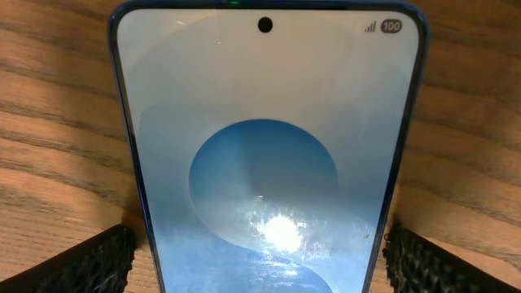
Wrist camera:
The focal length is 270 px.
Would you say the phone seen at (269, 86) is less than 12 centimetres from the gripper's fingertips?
yes
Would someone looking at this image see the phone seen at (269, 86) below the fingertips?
no
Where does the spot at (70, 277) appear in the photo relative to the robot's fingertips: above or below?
below
